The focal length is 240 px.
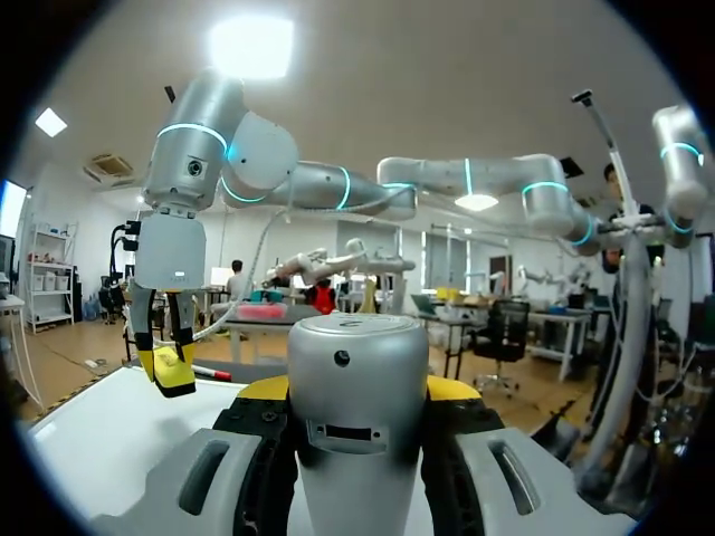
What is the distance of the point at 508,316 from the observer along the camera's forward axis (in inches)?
80.54

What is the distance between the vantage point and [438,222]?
16.044ft

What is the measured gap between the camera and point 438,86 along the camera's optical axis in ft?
4.77

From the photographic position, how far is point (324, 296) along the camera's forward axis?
4.12 m

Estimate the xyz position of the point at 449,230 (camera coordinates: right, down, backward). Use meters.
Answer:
(1.819, -0.969, -4.696)

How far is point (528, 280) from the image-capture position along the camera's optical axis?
123.37 inches

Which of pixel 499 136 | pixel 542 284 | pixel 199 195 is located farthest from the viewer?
pixel 542 284

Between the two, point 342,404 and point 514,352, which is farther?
point 514,352

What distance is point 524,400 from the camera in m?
1.56

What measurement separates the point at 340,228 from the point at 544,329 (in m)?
4.42

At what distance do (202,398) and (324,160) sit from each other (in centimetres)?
318.7

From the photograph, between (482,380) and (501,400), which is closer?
(501,400)

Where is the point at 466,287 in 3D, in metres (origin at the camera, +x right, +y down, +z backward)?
(2.288, 0.244, -4.909)

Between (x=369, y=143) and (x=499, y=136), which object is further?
(x=369, y=143)

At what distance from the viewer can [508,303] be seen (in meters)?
2.12

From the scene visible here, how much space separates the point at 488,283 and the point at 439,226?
6.001 feet

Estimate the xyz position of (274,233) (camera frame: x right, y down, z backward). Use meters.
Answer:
(-1.854, -0.890, -4.646)

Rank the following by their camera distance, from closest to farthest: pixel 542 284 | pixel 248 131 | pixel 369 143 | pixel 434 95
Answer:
1. pixel 248 131
2. pixel 434 95
3. pixel 369 143
4. pixel 542 284

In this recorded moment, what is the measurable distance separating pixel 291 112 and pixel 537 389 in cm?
376.3

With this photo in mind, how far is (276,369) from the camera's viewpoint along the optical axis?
527 millimetres

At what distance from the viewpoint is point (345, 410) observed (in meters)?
0.07

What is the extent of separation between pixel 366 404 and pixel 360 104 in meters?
2.41

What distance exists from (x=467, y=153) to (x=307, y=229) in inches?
139.70
